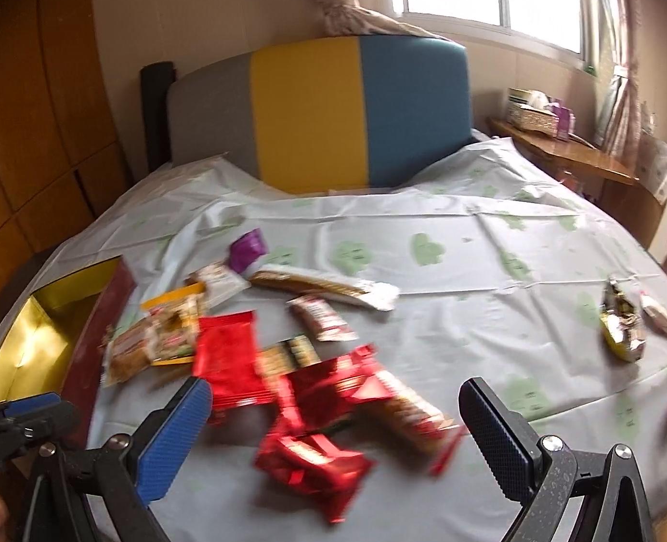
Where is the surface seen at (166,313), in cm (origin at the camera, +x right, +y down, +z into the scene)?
(-18.3, 4.4, 28.5)

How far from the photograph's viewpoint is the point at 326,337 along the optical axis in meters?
0.261

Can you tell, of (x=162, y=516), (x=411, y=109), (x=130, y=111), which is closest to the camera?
(x=162, y=516)

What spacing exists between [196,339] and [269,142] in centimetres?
85.8

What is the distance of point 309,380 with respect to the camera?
214 millimetres

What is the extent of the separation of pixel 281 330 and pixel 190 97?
1.066 m

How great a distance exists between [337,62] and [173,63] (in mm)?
794

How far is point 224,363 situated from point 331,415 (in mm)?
101

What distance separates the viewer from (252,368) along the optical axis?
222 mm

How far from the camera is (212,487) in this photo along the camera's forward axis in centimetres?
16.8

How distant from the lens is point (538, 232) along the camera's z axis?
0.397 meters

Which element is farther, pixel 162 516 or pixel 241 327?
pixel 241 327

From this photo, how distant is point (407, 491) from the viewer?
16.2cm

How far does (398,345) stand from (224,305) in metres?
0.199

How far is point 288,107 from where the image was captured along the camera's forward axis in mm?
889

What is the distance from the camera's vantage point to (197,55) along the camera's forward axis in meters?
0.950

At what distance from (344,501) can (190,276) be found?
319 mm

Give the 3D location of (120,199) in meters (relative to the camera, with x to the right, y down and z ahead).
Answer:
(-0.700, -0.249, 0.770)

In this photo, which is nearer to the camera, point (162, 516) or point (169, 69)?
point (162, 516)

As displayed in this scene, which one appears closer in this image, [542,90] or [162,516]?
[162,516]

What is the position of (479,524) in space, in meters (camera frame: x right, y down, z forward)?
(0.103, 0.175, 0.130)

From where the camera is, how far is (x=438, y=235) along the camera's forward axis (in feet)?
1.332

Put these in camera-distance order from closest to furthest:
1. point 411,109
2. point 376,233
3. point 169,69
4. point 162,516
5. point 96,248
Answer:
point 162,516, point 376,233, point 96,248, point 411,109, point 169,69
